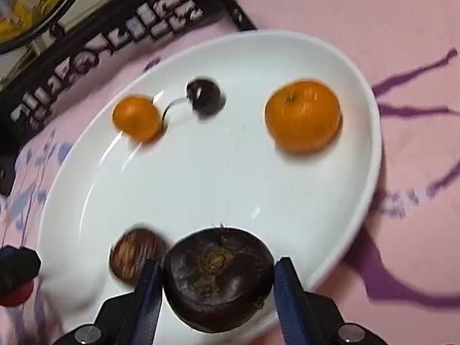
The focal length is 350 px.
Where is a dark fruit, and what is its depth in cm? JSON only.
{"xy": [216, 274], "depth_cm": 11.6}
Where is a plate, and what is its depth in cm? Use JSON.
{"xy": [219, 169], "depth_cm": 23.7}
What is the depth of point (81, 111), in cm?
41.2
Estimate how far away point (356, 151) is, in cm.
17.4
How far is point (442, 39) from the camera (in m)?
0.209
